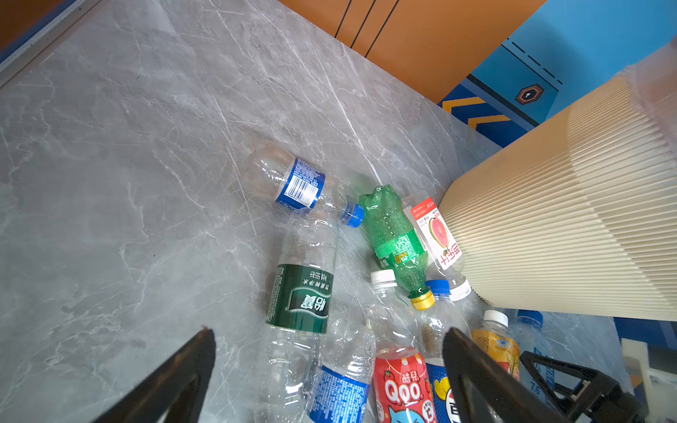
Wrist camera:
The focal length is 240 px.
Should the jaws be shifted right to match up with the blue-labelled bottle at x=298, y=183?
no
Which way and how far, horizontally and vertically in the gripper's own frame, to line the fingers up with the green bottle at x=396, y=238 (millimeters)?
87 millimeters right / 82 millimeters down
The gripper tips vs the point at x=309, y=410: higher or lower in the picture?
higher
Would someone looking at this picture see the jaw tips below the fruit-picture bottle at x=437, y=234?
yes
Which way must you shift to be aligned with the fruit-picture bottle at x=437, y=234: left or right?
right
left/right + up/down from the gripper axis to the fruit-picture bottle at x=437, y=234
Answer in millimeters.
160 millimeters right / 101 millimeters down
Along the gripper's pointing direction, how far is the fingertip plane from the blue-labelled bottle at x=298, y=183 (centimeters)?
19.3 centimeters
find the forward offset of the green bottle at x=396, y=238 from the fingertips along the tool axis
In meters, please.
0.193 meters
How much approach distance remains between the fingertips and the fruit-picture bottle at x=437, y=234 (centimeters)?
23.0 centimeters
